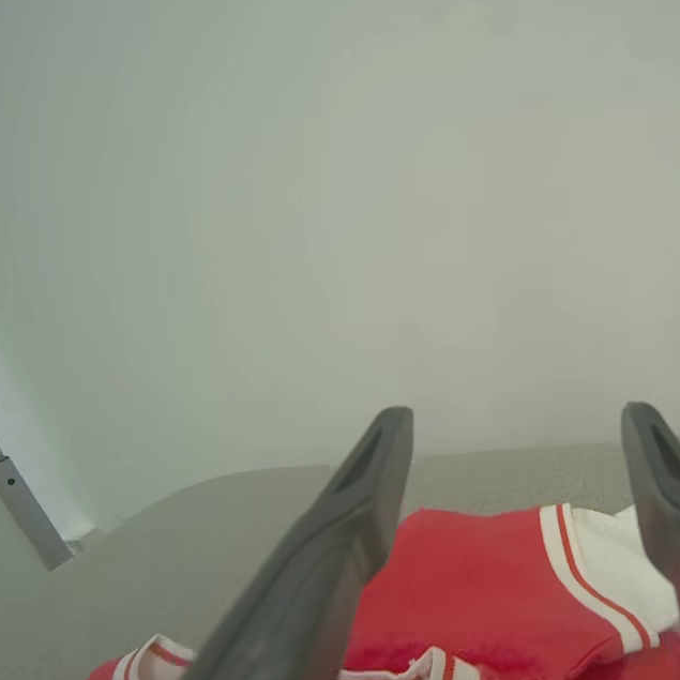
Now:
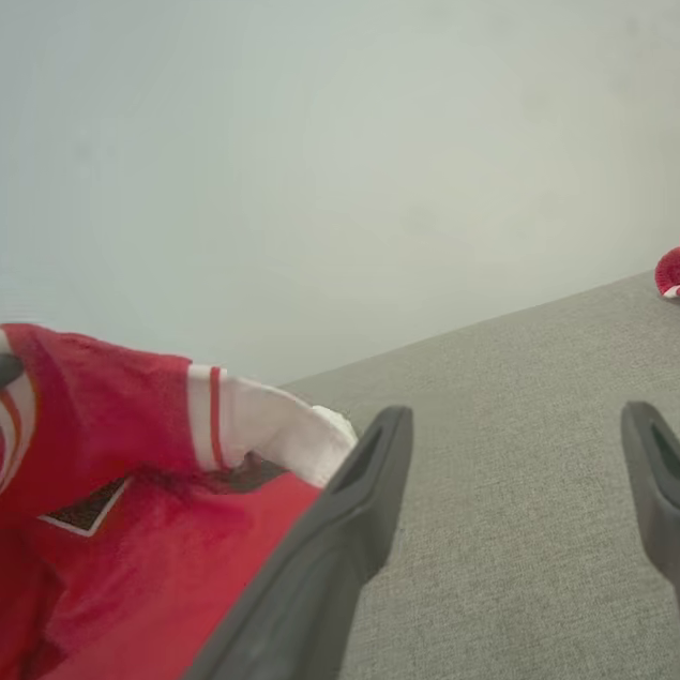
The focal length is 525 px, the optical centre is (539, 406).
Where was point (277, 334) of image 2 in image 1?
[560, 393]
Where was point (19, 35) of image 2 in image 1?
[417, 109]
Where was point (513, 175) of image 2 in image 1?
out of view
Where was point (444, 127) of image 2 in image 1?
out of view
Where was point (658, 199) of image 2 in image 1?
out of view
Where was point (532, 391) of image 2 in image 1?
out of view
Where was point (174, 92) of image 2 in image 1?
[530, 167]
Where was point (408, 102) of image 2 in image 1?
out of view
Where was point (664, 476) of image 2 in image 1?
on the gripper
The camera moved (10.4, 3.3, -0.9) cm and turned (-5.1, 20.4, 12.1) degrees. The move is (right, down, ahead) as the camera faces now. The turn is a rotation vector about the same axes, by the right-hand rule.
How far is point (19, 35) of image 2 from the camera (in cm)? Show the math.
Same point in image 1: (417, 109)
Lens distortion: too large to triangulate
Depth: about 46.3 cm
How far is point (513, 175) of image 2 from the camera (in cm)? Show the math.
Same point in image 1: out of view, so can't triangulate
Depth: about 58.4 cm
